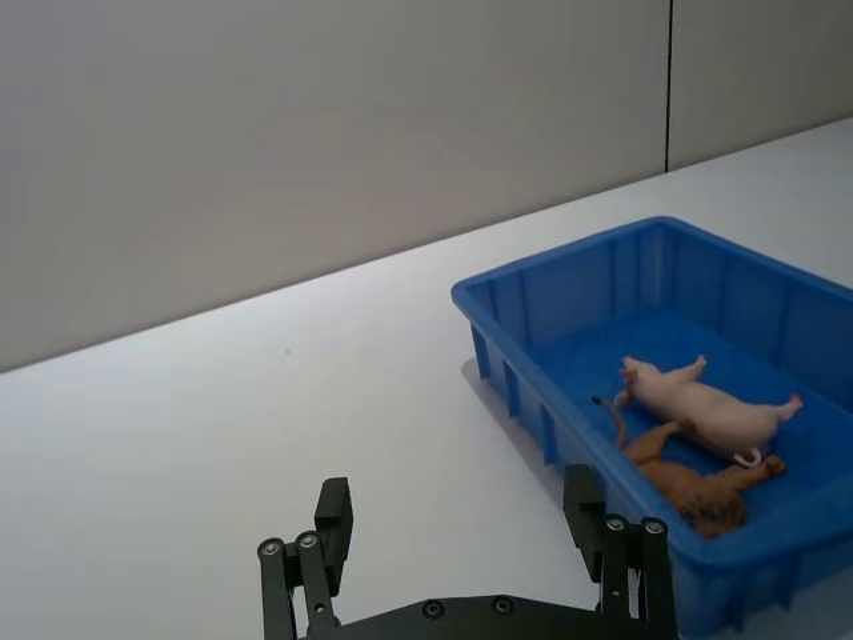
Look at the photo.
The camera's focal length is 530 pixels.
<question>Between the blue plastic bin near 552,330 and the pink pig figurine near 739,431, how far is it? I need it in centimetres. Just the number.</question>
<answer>15.1</answer>
